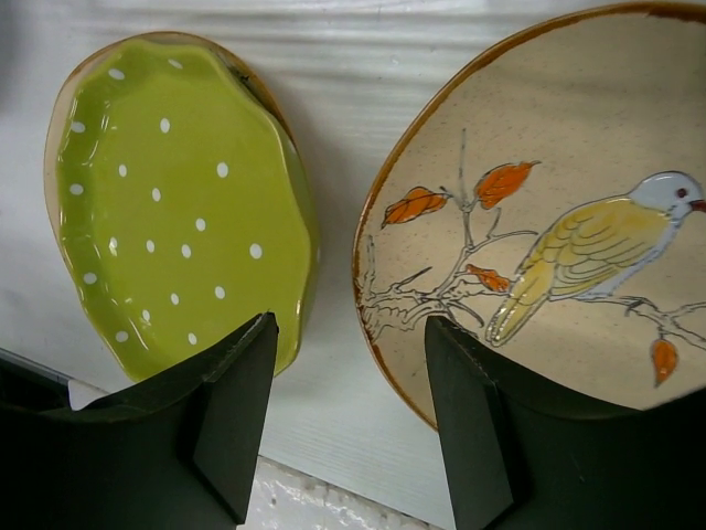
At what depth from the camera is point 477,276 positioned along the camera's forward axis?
0.664 feet

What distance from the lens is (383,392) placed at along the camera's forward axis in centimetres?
25.2

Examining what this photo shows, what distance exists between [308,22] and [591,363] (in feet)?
0.684

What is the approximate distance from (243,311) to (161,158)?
0.095m

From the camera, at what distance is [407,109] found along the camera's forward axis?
20.4 cm

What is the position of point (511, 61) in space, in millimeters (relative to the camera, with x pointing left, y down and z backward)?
(-62, -77, -164)

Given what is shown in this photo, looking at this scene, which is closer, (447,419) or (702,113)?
(447,419)

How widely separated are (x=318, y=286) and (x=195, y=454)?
6.84 inches

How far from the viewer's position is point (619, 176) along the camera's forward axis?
17.0 centimetres

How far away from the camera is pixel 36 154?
317mm

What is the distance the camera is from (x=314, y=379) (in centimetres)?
26.9

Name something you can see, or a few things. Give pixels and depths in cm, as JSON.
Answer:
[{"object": "cream bird-print bowl", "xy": [552, 222], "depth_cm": 18.4}, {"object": "green bowl", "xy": [177, 200], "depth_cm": 23.5}]

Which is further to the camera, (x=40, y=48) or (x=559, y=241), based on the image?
(x=40, y=48)

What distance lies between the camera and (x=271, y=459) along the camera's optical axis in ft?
0.995

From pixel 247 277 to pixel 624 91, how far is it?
0.180 meters

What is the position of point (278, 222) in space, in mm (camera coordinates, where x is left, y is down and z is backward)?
(33, -19, -202)

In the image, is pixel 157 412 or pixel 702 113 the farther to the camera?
pixel 702 113

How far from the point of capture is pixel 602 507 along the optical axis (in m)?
0.050
